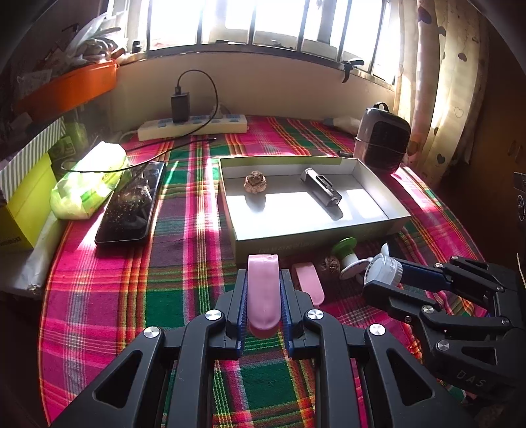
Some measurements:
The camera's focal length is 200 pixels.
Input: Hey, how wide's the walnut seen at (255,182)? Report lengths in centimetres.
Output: 3 centimetres
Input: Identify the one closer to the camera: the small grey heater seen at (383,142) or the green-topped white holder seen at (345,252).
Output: The green-topped white holder
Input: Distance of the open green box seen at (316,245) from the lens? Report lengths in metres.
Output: 0.20 metres
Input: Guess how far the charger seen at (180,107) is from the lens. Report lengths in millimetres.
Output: 369 millimetres
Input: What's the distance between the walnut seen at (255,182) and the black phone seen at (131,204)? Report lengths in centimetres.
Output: 16 centimetres
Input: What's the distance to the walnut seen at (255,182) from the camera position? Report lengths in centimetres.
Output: 25 centimetres
